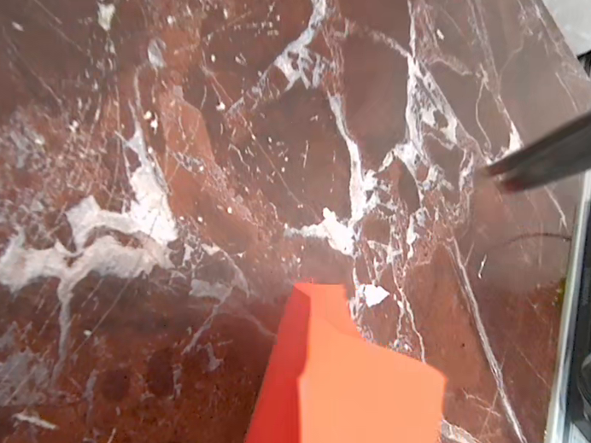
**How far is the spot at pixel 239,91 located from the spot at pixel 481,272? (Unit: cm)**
Around 17.7 cm

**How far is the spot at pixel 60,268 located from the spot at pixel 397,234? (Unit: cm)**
Around 17.0 cm

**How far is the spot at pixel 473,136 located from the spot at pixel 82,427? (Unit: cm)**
Around 29.4 cm

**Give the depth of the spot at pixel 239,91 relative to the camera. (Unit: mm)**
Around 251 mm

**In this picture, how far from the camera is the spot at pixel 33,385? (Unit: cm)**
Around 16.6 cm

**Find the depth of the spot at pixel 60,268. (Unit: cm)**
Around 18.1 cm

